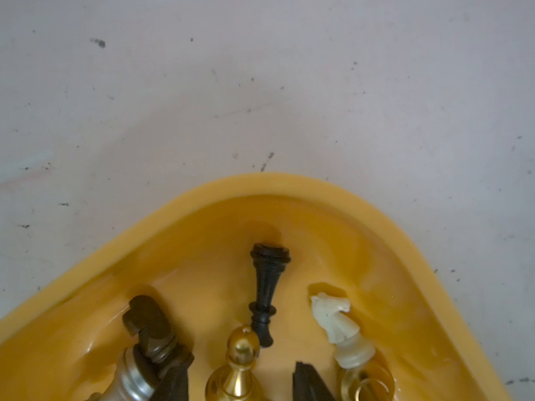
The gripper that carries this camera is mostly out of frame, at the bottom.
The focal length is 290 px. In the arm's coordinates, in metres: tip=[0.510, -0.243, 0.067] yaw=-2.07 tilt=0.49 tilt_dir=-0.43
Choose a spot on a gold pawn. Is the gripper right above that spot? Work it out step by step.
Gold pawn: at (234, 383)
Where the gripper would land: (244, 343)
Offset right in the image ≈ -0.005 m
Offset up in the image ≈ -0.016 m
Image right, in the arm's axes = (cos(yaw), sin(yaw)) = (cos(-2.07), sin(-2.07)) = (-0.479, -0.878)
Image up, in the arm's axes = (-sin(yaw), cos(yaw)) = (0.878, -0.479)
Move = offset right × image right + offset up × image up = -0.005 × (-0.479, -0.878) + (-0.016) × (0.878, -0.479) = (-0.012, 0.012) m
New position = tip + move = (0.510, -0.243) + (-0.012, 0.012) = (0.498, -0.231) m
Distance to move = √((-0.012)² + 0.012²) = 0.017 m
Lined up (within 0.02 m)? 0.017 < 0.02, so yes
